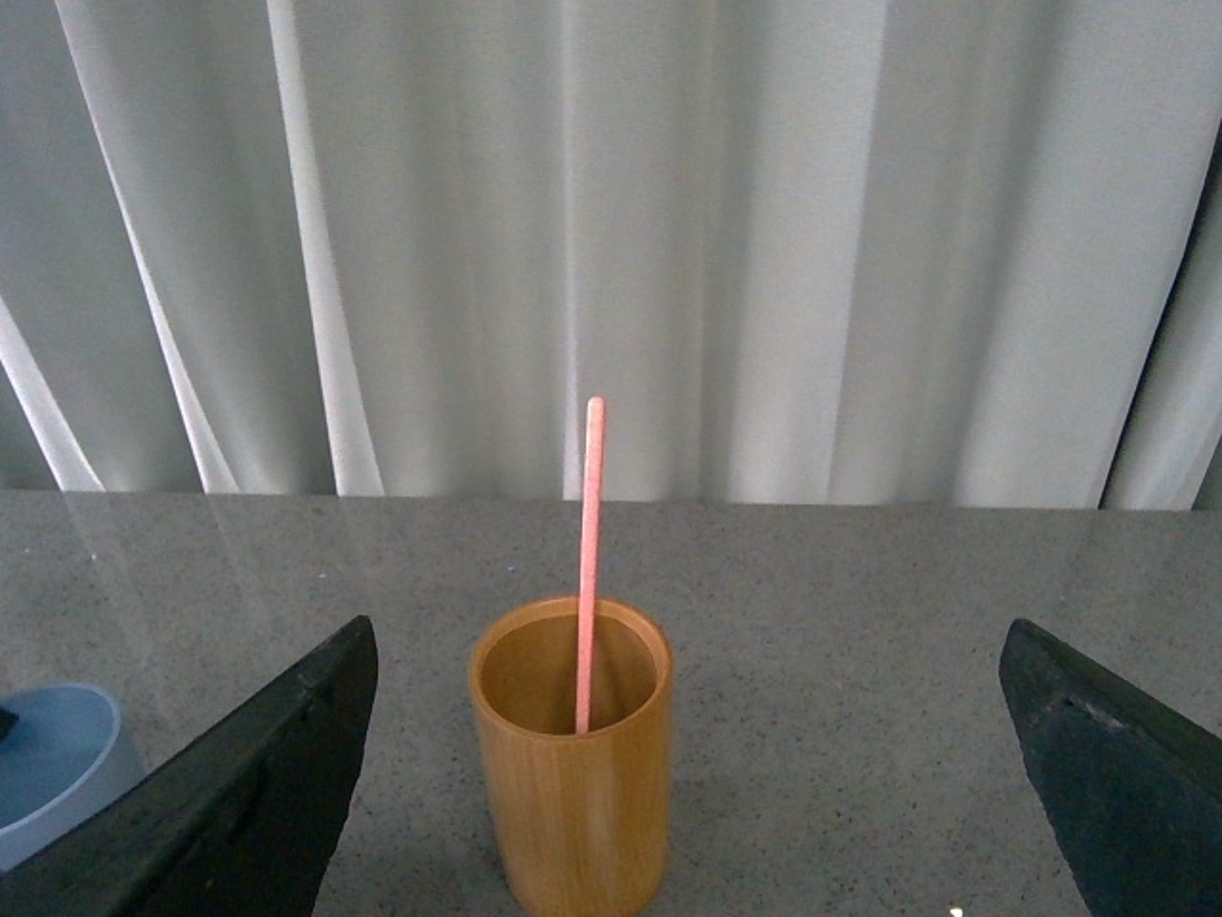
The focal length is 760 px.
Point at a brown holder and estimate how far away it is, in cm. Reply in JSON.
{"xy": [579, 801], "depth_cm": 29.4}
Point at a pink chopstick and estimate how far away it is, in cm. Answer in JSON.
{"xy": [596, 415], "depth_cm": 33.0}
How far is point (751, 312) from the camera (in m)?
0.586
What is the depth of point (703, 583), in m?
0.566
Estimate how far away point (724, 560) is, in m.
0.593
